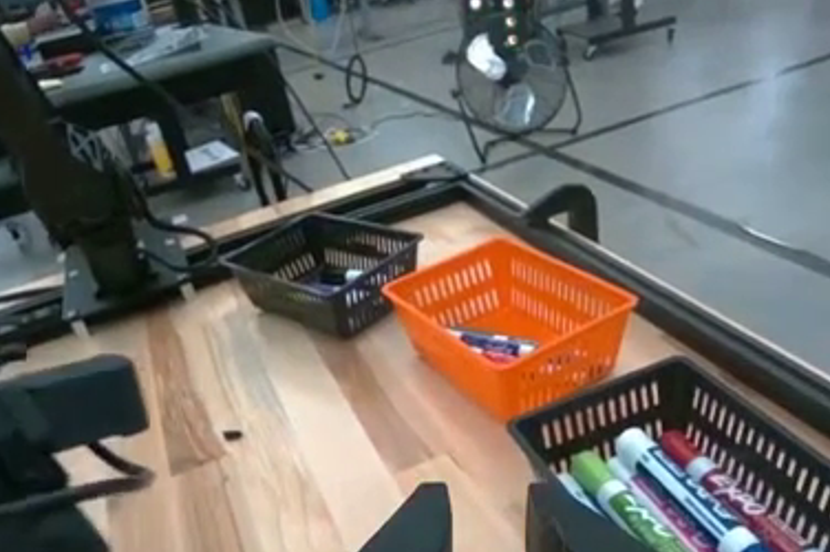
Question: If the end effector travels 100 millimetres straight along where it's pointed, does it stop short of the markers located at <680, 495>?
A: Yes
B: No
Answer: A

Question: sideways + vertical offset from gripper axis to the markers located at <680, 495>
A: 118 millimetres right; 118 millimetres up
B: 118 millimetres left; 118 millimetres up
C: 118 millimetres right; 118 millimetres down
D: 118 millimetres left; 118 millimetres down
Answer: C

